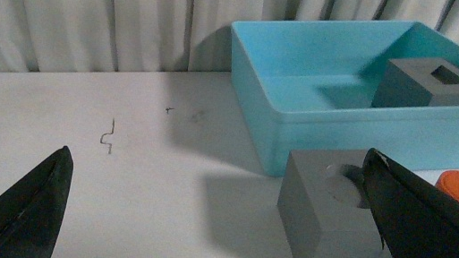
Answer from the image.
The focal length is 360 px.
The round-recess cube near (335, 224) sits 0.224m from the gripper's fingertips.
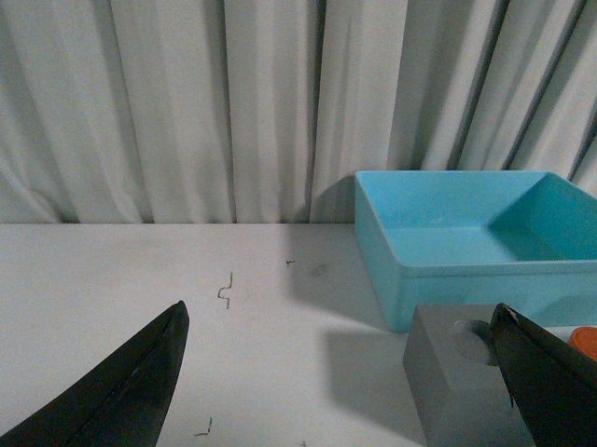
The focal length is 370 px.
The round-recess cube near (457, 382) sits 0.222m from the gripper's fingertips.
